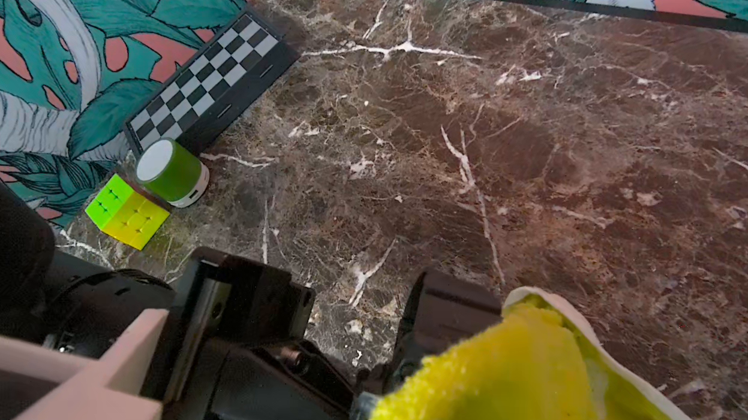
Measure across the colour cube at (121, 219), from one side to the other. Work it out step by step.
Physical size: about 5.8 cm
Opposite edges: (109, 236), (140, 194)
Size in the image = sqrt((140 - 109)^2 + (236 - 194)^2) = 52 px
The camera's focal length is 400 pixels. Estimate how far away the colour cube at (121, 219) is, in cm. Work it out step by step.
Depth = focal length * physical size / size in the image = 400 * 5.8 / 52 = 44.6 cm
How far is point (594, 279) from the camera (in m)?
0.303
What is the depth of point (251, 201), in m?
0.468
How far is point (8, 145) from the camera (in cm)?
54.1
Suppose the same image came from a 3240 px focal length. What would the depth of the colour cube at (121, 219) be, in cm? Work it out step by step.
Depth = focal length * physical size / size in the image = 3240 * 5.8 / 52 = 361.4 cm
